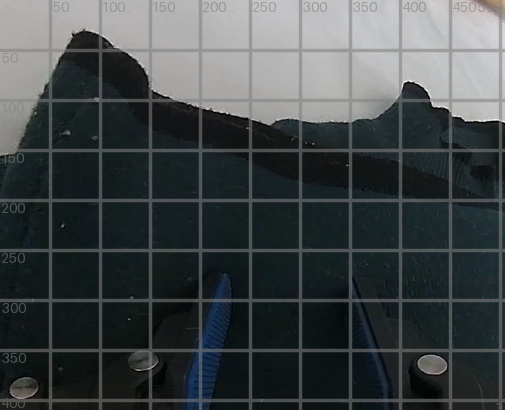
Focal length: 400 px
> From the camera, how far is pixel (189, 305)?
That's 11.9 cm.
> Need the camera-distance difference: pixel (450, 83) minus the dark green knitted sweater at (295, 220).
Something like 16.6 cm.
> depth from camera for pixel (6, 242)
Looks like 10.0 cm.
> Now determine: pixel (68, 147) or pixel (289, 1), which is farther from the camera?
Pixel (289, 1).
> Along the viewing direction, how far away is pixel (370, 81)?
Pixel (370, 81) sits about 24.9 cm away.
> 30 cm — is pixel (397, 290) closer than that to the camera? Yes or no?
yes
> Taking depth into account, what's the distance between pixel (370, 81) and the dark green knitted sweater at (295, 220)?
Estimated: 14.8 cm.
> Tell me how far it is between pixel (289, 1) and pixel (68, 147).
20.9 cm or so.
